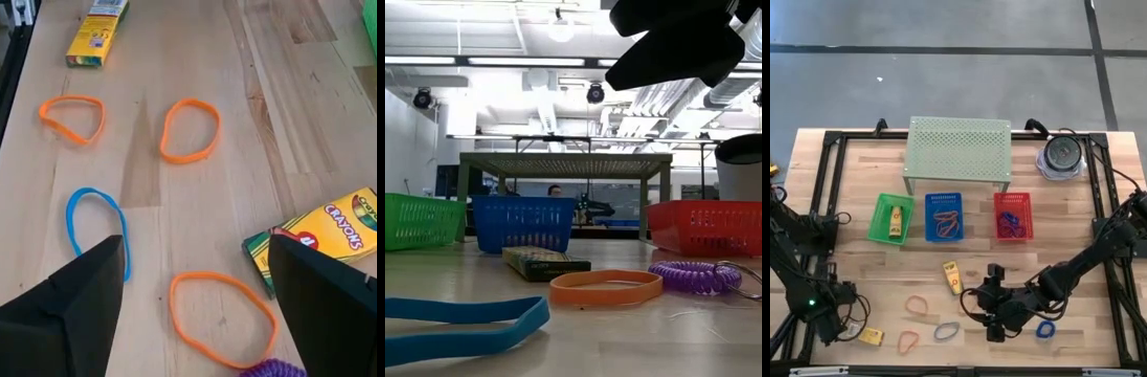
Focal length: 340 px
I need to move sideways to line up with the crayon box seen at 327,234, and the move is 8.7cm to the right.
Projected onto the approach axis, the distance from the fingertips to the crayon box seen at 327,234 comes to 9.3cm.
